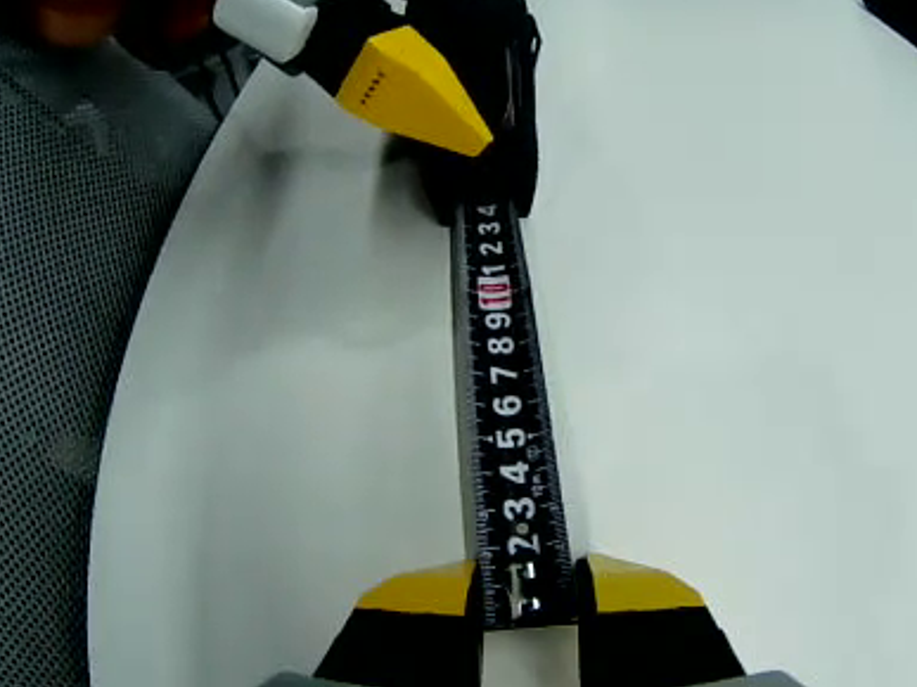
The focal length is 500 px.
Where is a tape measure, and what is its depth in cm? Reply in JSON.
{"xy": [520, 527], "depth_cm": 11.8}
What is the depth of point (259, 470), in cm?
14.4
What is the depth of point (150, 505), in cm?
13.6
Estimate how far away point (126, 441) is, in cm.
15.0
